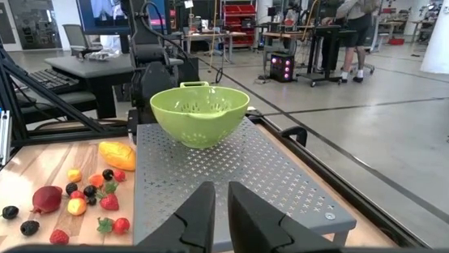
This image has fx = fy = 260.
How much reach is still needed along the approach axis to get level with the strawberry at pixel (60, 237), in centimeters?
24 centimeters

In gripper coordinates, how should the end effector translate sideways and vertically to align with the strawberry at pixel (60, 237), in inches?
9 inches left, then 9 inches down

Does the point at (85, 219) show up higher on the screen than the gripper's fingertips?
no

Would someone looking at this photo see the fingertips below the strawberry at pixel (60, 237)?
no

